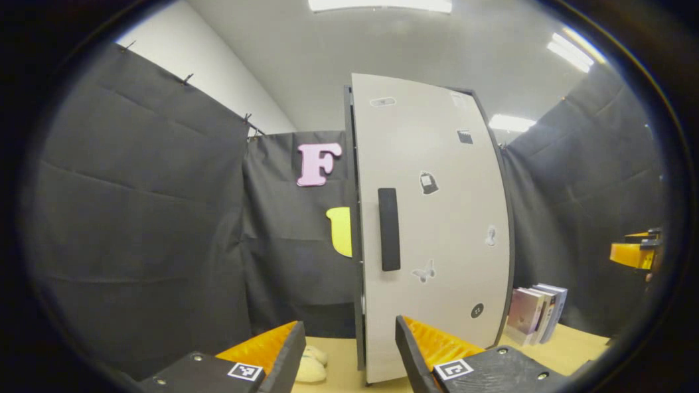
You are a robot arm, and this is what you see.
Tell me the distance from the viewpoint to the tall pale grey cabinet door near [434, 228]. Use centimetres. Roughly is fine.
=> I'd estimate 41 cm.
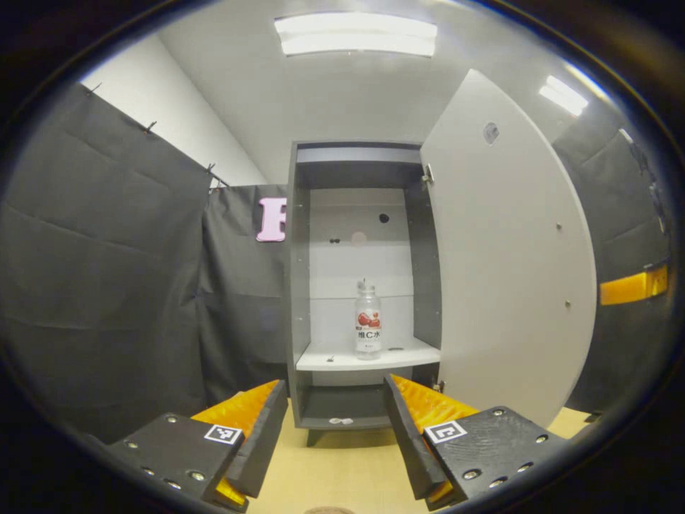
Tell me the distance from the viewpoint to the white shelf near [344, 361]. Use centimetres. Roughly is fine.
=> I'd estimate 48 cm.
